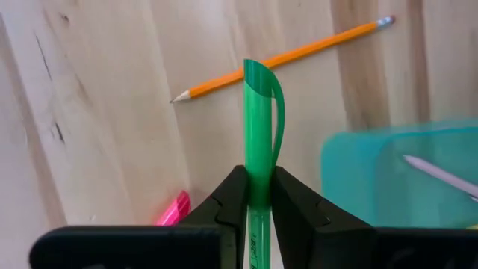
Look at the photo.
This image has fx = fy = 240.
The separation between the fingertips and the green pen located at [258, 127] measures 1.1 inches.
